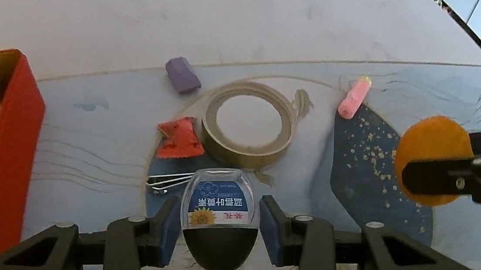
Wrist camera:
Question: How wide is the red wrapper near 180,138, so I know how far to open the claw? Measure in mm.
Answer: 29 mm

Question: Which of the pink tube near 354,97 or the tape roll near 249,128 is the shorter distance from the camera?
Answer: The tape roll

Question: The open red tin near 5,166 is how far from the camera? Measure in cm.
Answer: 18.7 cm

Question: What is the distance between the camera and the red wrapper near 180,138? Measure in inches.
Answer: 9.4 in

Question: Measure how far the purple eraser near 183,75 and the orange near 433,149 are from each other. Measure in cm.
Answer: 21.5 cm

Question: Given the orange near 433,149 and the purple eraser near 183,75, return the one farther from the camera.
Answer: The purple eraser

